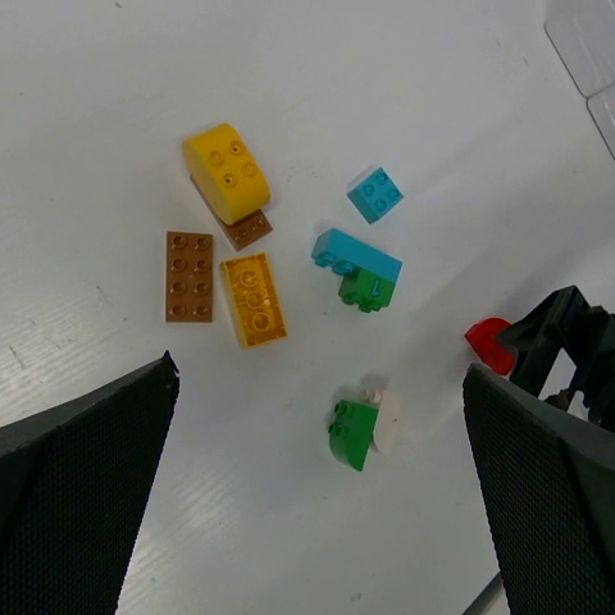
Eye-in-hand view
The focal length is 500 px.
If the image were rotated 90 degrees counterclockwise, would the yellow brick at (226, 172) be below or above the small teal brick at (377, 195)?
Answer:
below
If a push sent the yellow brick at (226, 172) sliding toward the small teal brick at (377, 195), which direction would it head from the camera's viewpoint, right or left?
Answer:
right
